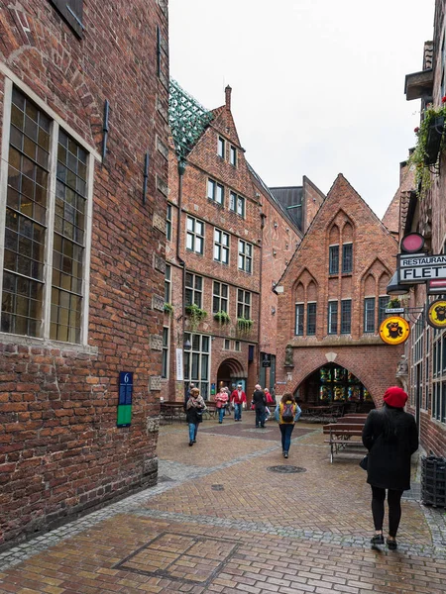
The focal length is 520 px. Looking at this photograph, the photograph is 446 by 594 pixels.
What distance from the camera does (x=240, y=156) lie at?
30.9 meters

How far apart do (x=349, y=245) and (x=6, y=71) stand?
2106cm

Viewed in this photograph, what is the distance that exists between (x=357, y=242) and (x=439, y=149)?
52.1 feet

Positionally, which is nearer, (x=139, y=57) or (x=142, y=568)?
(x=142, y=568)

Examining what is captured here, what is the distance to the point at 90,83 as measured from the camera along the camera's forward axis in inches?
273

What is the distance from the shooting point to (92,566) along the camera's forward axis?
477 centimetres

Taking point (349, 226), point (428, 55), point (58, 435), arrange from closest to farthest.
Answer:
1. point (58, 435)
2. point (428, 55)
3. point (349, 226)

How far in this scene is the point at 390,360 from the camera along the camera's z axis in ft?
74.2

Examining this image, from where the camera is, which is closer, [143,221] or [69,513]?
[69,513]

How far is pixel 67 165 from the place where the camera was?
21.3ft

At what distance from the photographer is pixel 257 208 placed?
31844mm

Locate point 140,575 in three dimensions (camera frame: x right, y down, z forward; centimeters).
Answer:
(-73, 246, 460)

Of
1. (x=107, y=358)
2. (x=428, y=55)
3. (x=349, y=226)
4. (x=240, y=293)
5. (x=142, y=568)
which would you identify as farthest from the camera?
(x=240, y=293)

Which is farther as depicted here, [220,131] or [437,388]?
[220,131]

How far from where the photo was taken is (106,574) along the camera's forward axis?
4605 mm

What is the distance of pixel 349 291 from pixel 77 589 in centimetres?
2146

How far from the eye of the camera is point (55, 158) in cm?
614

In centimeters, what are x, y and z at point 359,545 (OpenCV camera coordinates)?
(145, 265, 555)

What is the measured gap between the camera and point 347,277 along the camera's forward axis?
24500 mm

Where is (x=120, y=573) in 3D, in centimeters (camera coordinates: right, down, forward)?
(-91, 246, 463)

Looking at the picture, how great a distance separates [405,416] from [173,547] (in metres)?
2.77

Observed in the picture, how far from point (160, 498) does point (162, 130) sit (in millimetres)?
6071

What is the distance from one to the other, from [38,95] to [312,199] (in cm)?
4447
